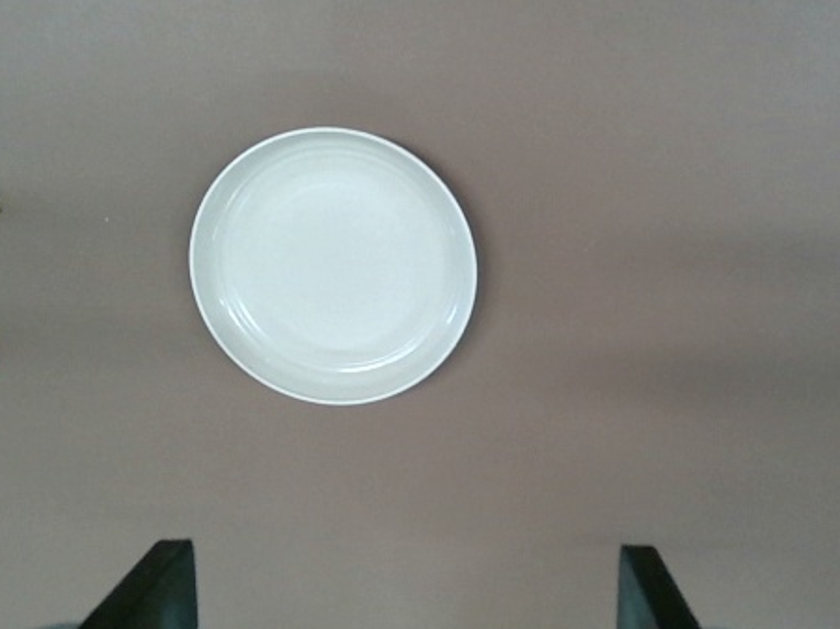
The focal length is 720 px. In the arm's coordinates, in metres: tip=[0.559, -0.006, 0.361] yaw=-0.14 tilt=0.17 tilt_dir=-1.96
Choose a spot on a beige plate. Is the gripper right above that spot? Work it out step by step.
Beige plate: pixel (334, 267)
Where the gripper would land: (460, 247)
Error right in the image ≈ -0.092 m
Error up in the image ≈ -0.017 m
Image right, in the arm's axes = (cos(yaw), sin(yaw)) = (cos(-0.14), sin(-0.14)) = (0.990, -0.140)
Image up, in the arm's axes = (-sin(yaw), cos(yaw)) = (0.140, 0.990)
Move = error right * image right + error up * image up = -0.092 * (0.990, -0.140) + (-0.017) * (0.140, 0.990) = (-0.093, -0.004) m
New position = tip + move = (0.559, -0.006) + (-0.093, -0.004) = (0.466, -0.010) m
Distance to move = sqrt((-0.093)^2 + (-0.004)^2) = 0.093 m
Lined up (within 0.02 m)? 0.093 >= 0.02, so no
